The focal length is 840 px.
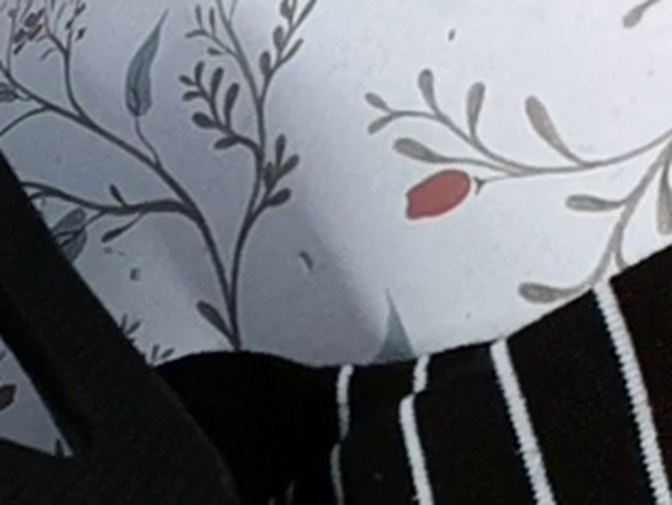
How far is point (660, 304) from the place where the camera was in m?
0.081

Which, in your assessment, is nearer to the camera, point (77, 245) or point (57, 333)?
point (57, 333)

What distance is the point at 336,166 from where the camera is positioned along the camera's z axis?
0.132 m

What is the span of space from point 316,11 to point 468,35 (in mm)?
37

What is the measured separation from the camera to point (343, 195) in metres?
0.129

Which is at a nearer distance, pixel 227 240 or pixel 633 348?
pixel 633 348

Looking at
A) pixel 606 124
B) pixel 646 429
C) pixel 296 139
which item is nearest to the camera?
pixel 646 429

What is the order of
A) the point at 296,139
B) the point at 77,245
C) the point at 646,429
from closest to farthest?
the point at 646,429 → the point at 296,139 → the point at 77,245

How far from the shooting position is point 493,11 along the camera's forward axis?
0.411 feet

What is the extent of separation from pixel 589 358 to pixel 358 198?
2.02 inches

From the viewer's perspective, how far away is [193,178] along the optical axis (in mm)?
154

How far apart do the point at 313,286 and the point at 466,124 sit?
33 millimetres

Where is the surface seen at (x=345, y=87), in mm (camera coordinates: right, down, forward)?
(2, -27, 138)

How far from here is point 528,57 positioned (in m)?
0.118

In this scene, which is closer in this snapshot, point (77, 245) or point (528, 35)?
point (528, 35)

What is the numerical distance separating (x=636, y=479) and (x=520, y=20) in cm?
7.1

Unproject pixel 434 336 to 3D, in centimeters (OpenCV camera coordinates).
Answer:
(1.3, 1.1, 10.9)

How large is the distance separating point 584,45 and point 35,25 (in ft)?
0.575

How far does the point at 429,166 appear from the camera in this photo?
12.1 cm

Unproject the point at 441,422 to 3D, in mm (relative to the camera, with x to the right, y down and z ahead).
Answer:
(12, 19, 93)

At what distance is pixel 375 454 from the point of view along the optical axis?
97 millimetres

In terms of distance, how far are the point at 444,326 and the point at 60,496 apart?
5.5 cm

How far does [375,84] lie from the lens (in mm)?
134
